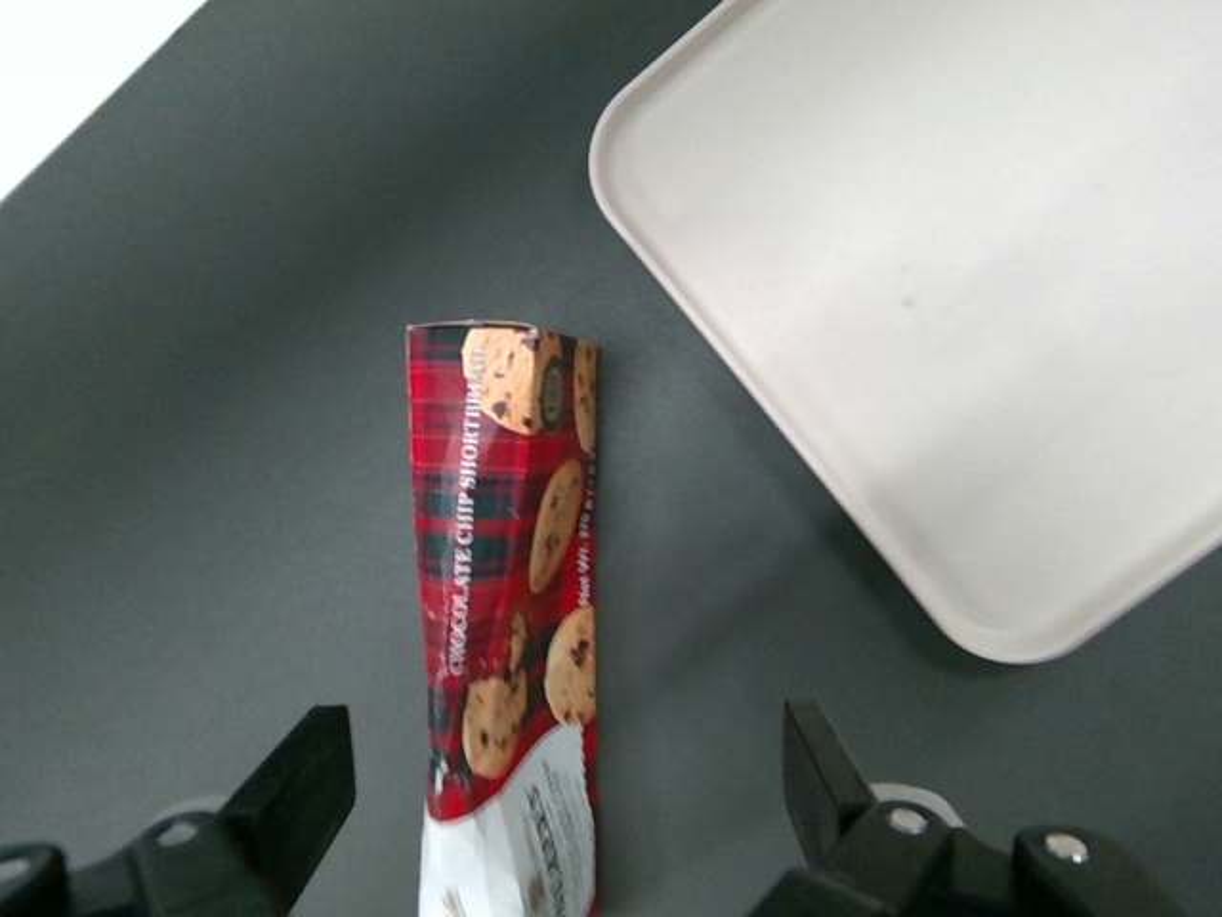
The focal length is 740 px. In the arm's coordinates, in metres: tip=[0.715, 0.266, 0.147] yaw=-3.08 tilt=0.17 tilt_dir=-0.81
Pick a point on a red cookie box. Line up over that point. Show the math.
Red cookie box: at (506, 612)
Where the gripper would land: (622, 588)
Error right in the image ≈ -0.028 m
Error up in the image ≈ 0.007 m (measured in the arm's xy plane; from this camera angle, the point appears below the landing spot)
Image right, in the arm's axes = (cos(yaw), sin(yaw)) = (cos(-3.08), sin(-3.08)) = (-0.998, -0.062)
Image up, in the arm's axes = (-sin(yaw), cos(yaw)) = (0.062, -0.998)
Move = error right · image right + error up · image up = -0.028 · (-0.998, -0.062) + 0.007 · (0.062, -0.998) = (0.028, -0.005) m
New position = tip + move = (0.715, 0.266) + (0.028, -0.005) = (0.743, 0.261) m
Length of the move = √(0.028² + (-0.005)²) = 0.028 m
Lined up to begin with (within 0.02 m)? 0.028 ≥ 0.02, so no
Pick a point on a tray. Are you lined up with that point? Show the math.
Tray: at (955, 306)
Where the gripper would land: (622, 588)
Error right in the image ≈ 0.127 m
Error up in the image ≈ 0.107 m
Image right, in the arm's axes = (cos(yaw), sin(yaw)) = (cos(-3.08), sin(-3.08)) = (-0.998, -0.062)
Image up, in the arm's axes = (-sin(yaw), cos(yaw)) = (0.062, -0.998)
Move = error right · image right + error up · image up = 0.127 · (-0.998, -0.062) + 0.107 · (0.062, -0.998) = (-0.120, -0.115) m
New position = tip + move = (0.715, 0.266) + (-0.120, -0.115) = (0.595, 0.151) m
Length of the move = √((-0.120)² + (-0.115)²) = 0.166 m
Lined up (within 0.02 m)? 0.166 ≥ 0.02, so no
